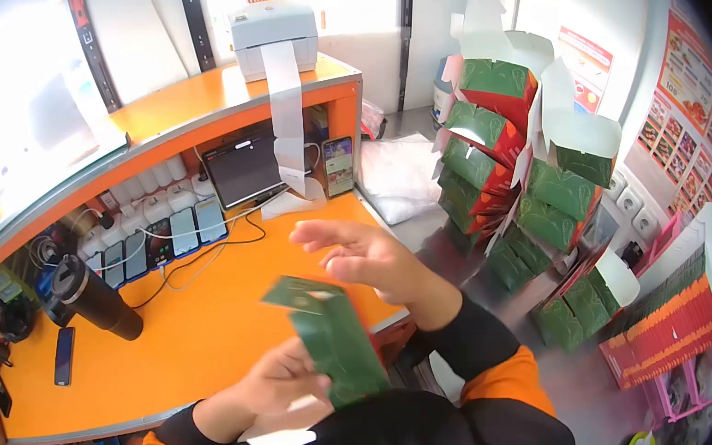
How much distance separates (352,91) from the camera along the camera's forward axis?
56.6 centimetres

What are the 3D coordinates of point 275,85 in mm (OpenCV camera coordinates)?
(-142, -259, 473)

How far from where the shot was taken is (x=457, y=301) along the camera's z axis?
265 mm

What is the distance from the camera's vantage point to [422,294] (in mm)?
245

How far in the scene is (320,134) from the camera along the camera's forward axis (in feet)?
2.72

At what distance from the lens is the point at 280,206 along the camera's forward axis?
0.68m

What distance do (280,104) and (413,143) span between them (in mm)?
494

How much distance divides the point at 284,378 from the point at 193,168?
75.4 cm

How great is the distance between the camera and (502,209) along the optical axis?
0.57m

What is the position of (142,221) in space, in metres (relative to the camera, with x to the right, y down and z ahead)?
(-0.598, -0.015, 0.637)

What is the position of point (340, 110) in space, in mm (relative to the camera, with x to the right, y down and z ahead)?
(-29, -248, 593)

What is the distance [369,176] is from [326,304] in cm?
58.3

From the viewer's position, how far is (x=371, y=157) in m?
0.81

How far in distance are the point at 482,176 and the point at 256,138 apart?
1.773ft

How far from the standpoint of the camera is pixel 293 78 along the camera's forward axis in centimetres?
48.6

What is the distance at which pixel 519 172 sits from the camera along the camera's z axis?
1.280ft

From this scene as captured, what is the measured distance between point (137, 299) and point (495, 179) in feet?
2.63
